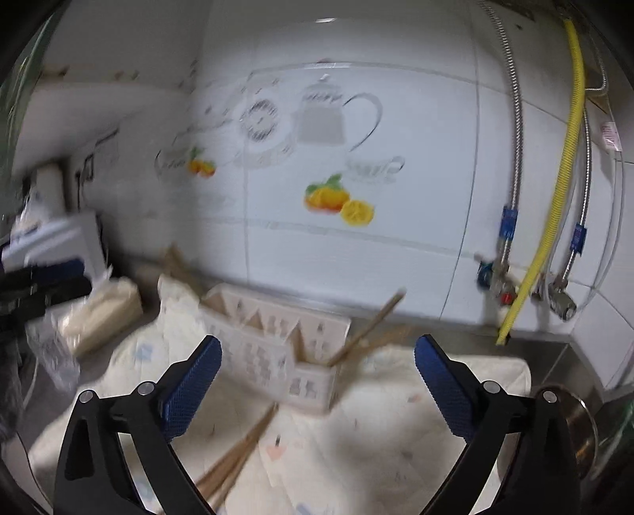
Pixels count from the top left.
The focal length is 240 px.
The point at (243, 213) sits 374 mm from the camera.
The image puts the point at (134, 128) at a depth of 365 mm.
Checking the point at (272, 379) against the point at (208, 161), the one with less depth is the point at (272, 379).
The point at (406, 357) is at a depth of 349 mm.
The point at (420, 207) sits 295 mm from the camera.
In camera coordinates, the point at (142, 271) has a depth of 480 mm.
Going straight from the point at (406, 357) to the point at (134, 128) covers 721 mm.
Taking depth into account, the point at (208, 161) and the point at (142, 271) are 331 mm apart.
